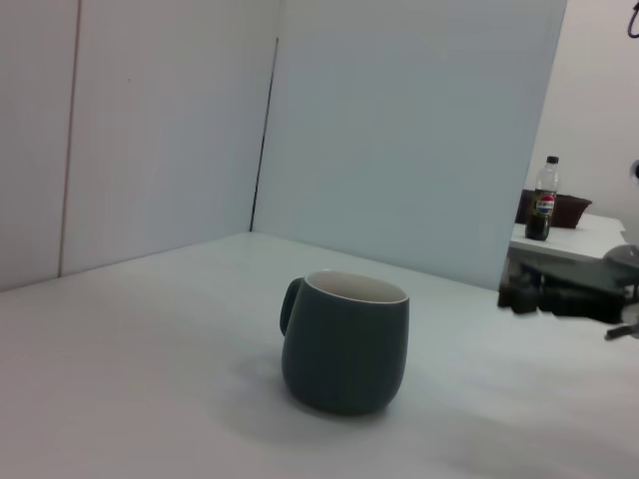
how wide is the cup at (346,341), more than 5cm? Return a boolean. true
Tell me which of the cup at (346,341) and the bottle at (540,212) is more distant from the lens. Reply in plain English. Out of the cup at (346,341) and the bottle at (540,212), the one further from the camera is the bottle.
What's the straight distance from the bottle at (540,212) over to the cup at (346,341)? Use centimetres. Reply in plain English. distance from the bottle at (540,212) to the cup at (346,341) is roughly 140cm
